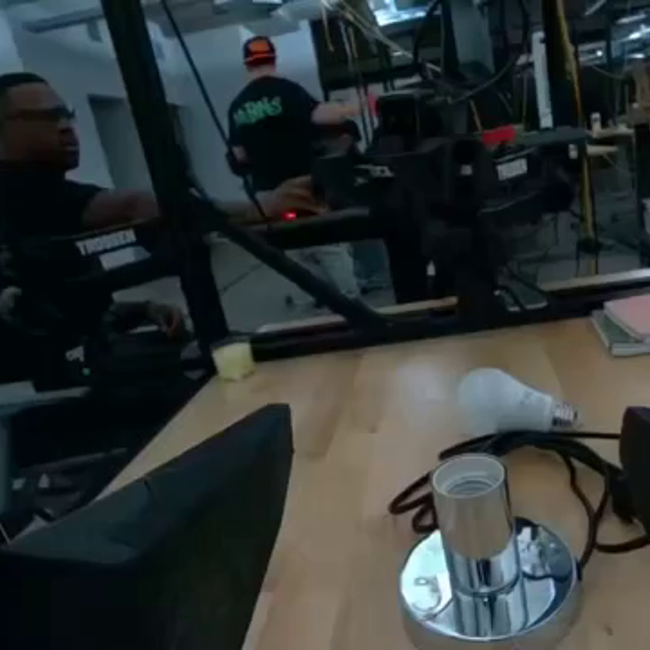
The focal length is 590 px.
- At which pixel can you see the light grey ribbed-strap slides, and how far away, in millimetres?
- I can't see the light grey ribbed-strap slides here.
- To point the jaws dead-on at the socket at [479, 553], how much should they move horizontally and vertically in the gripper's frame?
- 27 millimetres right and 148 millimetres down should do it.
